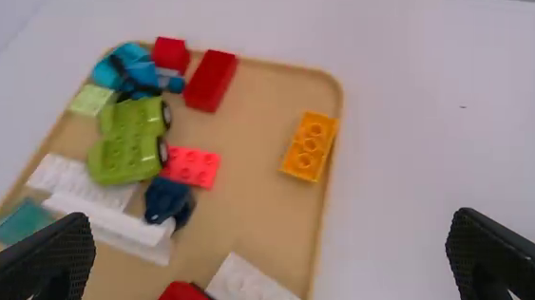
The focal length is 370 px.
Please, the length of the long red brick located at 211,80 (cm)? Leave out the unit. 6.8
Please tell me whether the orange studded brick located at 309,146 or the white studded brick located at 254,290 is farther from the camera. orange studded brick
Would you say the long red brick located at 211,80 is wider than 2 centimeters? yes
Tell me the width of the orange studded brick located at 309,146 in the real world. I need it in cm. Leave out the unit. 3.5
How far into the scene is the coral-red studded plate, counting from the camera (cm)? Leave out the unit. 32.6
